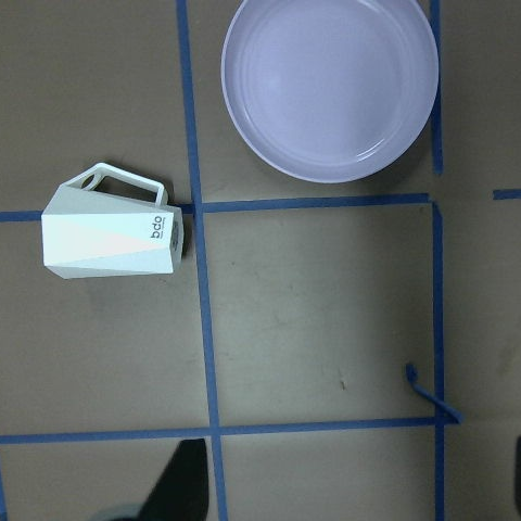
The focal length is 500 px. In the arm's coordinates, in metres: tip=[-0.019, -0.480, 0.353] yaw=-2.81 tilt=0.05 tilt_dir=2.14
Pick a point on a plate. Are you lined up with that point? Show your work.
Plate: pixel (330, 80)
Where the gripper would land: (333, 264)
Gap right in the image ≈ -0.002 m
Gap up in the image ≈ 0.179 m
Image right, in the arm's axes = (cos(yaw), sin(yaw)) = (cos(-2.81), sin(-2.81)) = (-0.946, -0.326)
Image up, in the arm's axes = (-sin(yaw), cos(yaw)) = (0.326, -0.946)
Move = gap right * image right + gap up * image up = -0.002 * (-0.946, -0.326) + 0.179 * (0.326, -0.946) = (0.060, -0.169) m
New position = tip + move = (-0.019, -0.480) + (0.060, -0.169) = (0.041, -0.649) m
Length of the move = sqrt(0.060^2 + (-0.169)^2) = 0.179 m
Lined up (within 0.02 m)? 0.179 >= 0.02, so no
